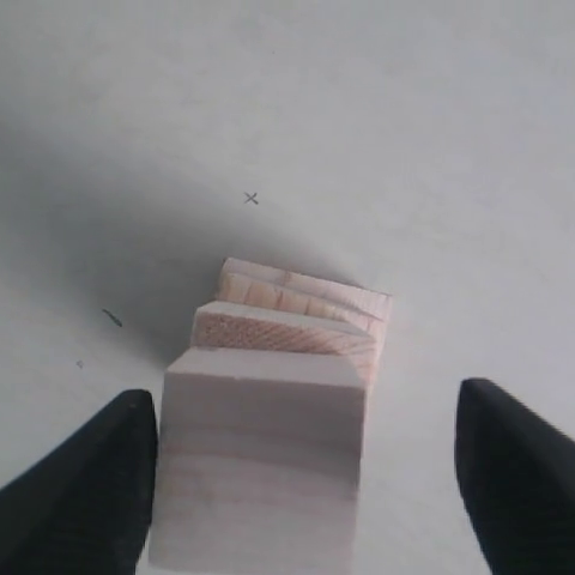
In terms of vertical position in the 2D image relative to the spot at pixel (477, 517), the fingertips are further up.
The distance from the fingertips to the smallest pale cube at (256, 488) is 1.4 cm.
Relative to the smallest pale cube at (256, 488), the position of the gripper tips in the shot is higher.
